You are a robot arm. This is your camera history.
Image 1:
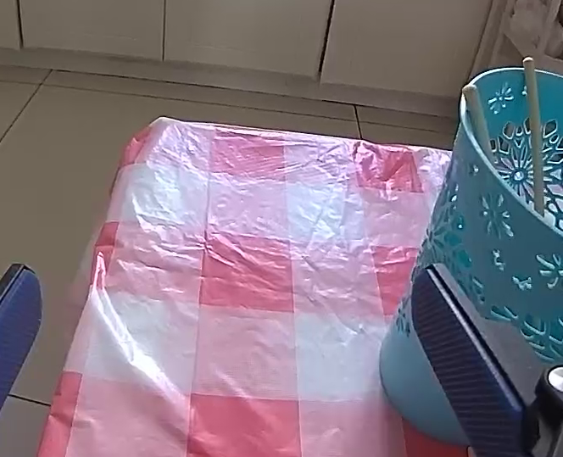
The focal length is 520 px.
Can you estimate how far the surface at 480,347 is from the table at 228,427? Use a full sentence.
A straight line from the table at 228,427 to the surface at 480,347 would be 18.3 centimeters long.

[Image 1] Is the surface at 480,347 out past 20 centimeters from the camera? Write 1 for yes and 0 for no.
0

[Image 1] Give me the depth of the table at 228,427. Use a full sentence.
The distance between the lens and the table at 228,427 is 24.3 centimeters.

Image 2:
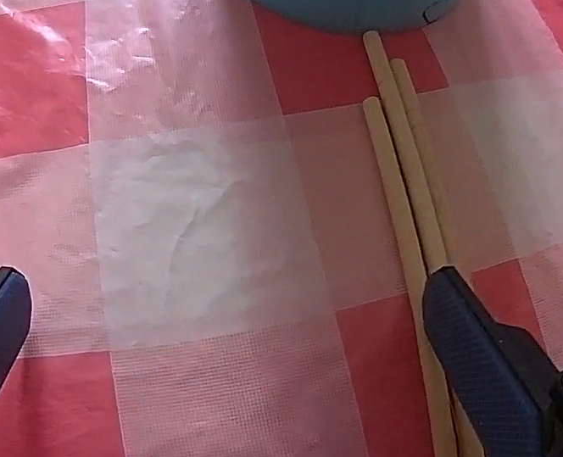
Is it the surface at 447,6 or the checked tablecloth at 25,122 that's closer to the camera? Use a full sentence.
Comparing the surface at 447,6 with the checked tablecloth at 25,122, the nearer to the camera is the checked tablecloth at 25,122.

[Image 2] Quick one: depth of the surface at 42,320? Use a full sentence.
In camera coordinates, the surface at 42,320 has a depth of 11.8 centimeters.

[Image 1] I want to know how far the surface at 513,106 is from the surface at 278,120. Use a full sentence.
The 3D distance between the surface at 513,106 and the surface at 278,120 comes to 96.5 centimeters.

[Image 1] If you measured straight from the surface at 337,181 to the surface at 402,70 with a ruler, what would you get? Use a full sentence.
The straight-line distance between the surface at 337,181 and the surface at 402,70 is 87.7 centimeters.

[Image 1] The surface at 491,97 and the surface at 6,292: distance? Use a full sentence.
Measured point to point, the surface at 491,97 and the surface at 6,292 are 20.8 centimeters apart.

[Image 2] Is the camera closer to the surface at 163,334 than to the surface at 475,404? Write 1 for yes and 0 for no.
0

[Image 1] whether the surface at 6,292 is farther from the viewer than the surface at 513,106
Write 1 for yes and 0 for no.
0

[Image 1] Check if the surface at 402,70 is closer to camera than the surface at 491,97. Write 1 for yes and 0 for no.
0

